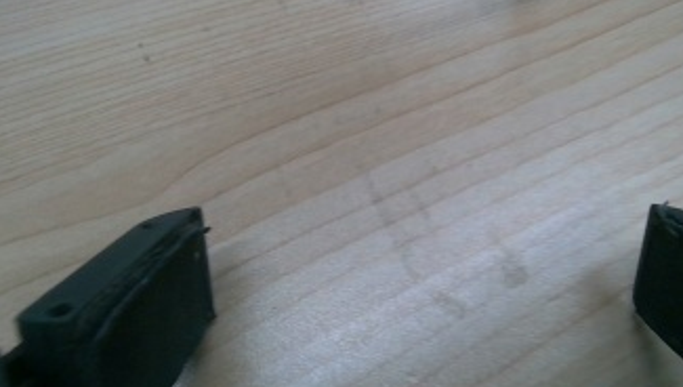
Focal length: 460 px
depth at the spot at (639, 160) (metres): 0.110
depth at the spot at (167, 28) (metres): 0.138
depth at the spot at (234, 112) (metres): 0.123
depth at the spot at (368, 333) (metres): 0.095
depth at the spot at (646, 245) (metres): 0.080
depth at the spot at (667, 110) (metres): 0.117
